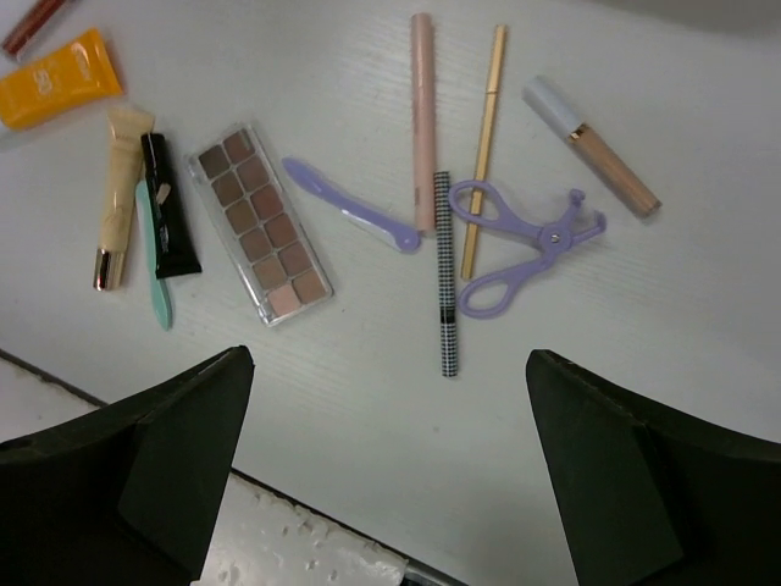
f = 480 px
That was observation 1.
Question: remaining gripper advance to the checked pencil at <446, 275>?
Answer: 122 mm along the approach axis.

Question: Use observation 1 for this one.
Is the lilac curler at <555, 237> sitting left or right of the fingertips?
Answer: Right.

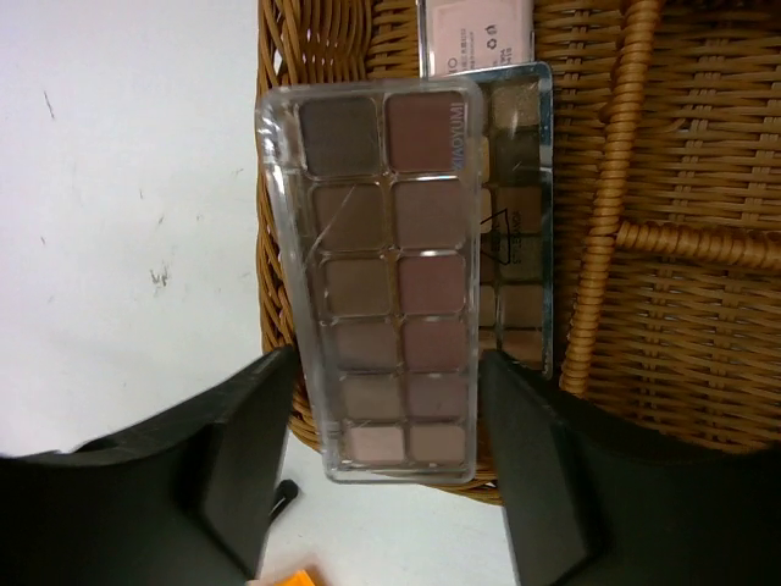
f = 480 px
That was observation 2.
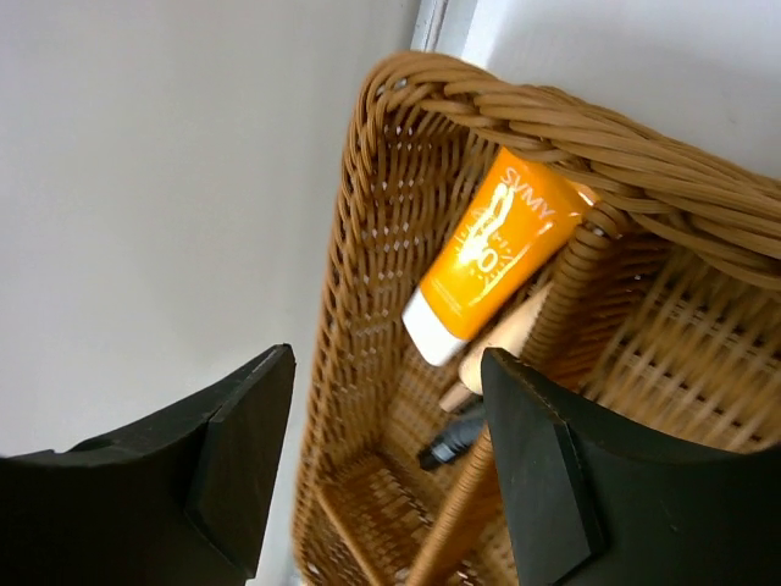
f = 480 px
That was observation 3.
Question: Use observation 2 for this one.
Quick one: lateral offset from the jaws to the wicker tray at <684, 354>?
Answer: 125 mm right, roughly.

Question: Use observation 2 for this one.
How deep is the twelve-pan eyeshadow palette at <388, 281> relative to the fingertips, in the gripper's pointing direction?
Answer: Looks like 13 mm.

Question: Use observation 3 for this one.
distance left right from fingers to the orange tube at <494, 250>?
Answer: Maybe 41 mm right.

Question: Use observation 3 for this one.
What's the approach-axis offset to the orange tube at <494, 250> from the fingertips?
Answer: 49 mm or so.

